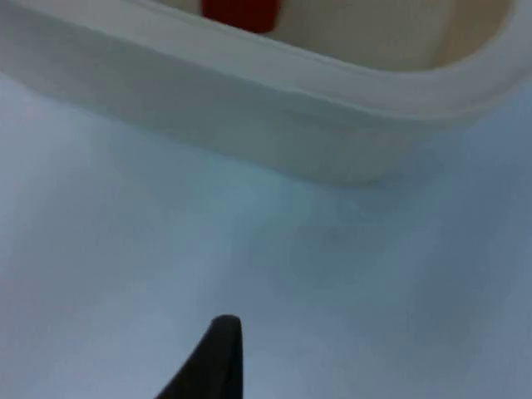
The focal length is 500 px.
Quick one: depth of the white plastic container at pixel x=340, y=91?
The depth of the white plastic container at pixel x=340, y=91 is 208 millimeters.

